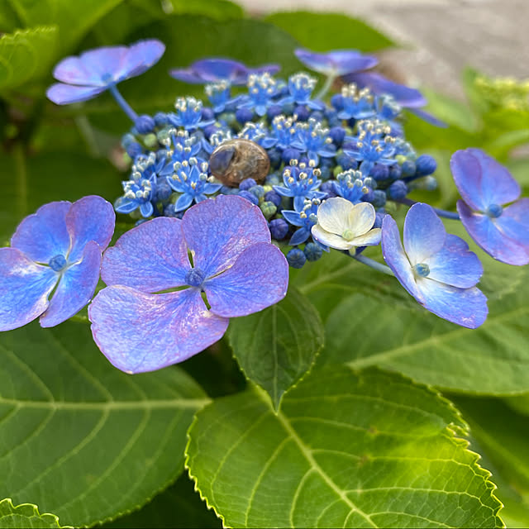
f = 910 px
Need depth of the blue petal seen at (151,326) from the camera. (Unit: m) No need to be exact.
0.17 meters
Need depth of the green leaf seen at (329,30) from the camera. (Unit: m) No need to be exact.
0.31 meters
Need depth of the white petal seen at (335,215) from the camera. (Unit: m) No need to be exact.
0.18 meters
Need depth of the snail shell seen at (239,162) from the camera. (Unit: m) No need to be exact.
0.19 meters
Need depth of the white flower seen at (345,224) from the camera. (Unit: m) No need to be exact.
0.18 meters
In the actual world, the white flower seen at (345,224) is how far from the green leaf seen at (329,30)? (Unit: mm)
152 millimeters
